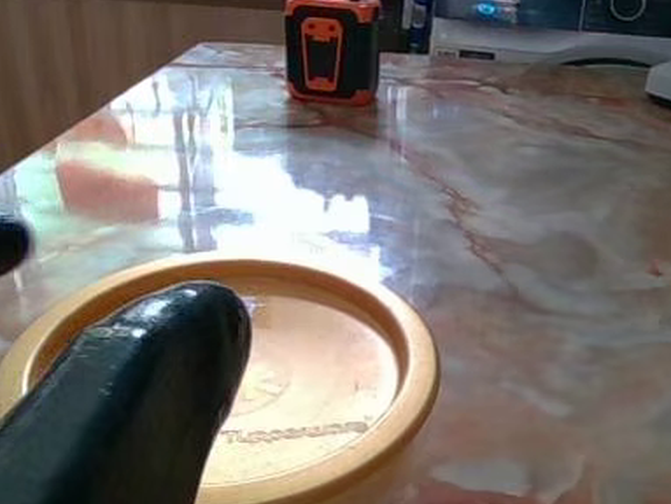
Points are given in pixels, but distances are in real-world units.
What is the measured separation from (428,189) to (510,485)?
269mm

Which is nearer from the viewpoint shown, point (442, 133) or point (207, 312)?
point (207, 312)

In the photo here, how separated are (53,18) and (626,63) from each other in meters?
0.94

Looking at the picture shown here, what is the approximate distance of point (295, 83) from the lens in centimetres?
66.1

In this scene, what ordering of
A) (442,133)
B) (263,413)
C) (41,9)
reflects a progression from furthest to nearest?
(41,9)
(442,133)
(263,413)

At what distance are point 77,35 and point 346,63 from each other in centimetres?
77.9

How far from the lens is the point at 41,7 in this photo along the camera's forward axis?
4.055 ft

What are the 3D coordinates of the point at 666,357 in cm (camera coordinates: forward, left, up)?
(30.8, -15.1, -4.9)

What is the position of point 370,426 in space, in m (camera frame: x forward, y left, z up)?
(0.185, -0.010, -0.046)

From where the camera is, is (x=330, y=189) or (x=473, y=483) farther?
(x=330, y=189)

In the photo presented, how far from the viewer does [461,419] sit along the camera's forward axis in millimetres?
274

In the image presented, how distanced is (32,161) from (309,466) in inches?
16.37

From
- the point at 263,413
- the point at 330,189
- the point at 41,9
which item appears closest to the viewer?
the point at 263,413

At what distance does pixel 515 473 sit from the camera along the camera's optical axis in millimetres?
247

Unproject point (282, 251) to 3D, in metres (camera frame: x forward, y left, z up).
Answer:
(0.398, 0.028, 0.000)

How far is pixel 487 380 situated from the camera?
29.4 centimetres

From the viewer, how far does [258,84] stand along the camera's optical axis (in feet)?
2.35

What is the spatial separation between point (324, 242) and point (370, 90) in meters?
0.29

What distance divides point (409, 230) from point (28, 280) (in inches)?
8.14

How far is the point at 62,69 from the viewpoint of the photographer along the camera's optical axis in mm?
1275

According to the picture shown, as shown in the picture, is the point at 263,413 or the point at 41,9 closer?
the point at 263,413

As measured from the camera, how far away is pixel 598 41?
38.51 inches

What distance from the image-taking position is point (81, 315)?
0.23 meters
